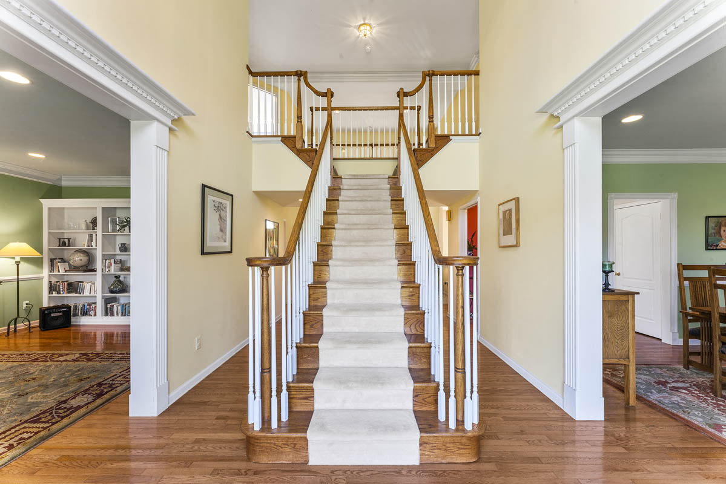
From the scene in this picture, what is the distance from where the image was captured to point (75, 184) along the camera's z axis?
251 inches

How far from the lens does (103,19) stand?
6.75 ft

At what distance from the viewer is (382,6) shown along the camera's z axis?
15.5 ft

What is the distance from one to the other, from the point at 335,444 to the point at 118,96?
246cm

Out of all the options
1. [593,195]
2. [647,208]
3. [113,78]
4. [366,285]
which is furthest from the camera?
[647,208]

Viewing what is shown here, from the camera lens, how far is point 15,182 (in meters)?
5.57

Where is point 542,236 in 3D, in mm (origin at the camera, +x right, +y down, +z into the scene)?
(1519, -44, 2965)

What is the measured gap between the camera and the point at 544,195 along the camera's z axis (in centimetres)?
293

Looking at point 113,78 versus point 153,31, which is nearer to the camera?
point 113,78

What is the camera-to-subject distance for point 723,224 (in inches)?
186

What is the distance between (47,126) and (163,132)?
2198 millimetres

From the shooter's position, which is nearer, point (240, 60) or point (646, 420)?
point (646, 420)

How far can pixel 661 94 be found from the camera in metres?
2.96

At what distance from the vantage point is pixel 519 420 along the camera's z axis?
8.04 ft

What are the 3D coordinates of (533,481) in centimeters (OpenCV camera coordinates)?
(89, 125, 183)

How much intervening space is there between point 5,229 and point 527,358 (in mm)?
7478

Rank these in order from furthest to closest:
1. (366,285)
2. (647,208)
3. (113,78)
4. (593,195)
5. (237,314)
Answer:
(647,208), (237,314), (366,285), (593,195), (113,78)

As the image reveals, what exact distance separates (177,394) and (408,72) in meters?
6.07

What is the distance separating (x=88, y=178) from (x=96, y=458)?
603 cm

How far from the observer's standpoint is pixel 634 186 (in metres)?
4.77

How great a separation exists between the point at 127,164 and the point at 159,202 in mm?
3779

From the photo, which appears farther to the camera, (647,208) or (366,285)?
(647,208)

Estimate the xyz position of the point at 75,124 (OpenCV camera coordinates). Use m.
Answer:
(-3.01, -1.24, 3.67)
